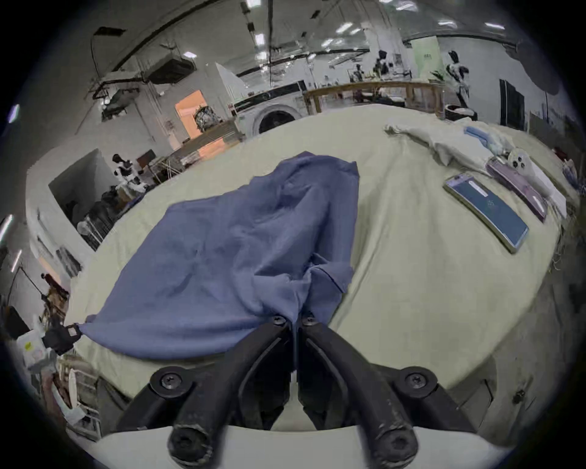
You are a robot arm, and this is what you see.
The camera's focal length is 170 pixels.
distant one of the spot at pixel column 241, row 174, the spot at pixel column 279, row 147 = the spot at pixel column 279, row 147
Euclidean distance the spot at pixel column 418, row 158 to the spot at pixel column 373, row 296 = 285 millimetres
farther one between the spot at pixel column 418, row 158 and the spot at pixel column 428, row 185 = the spot at pixel column 418, row 158
range the spot at pixel column 241, row 174 to the spot at pixel column 428, row 185 = 424 millimetres
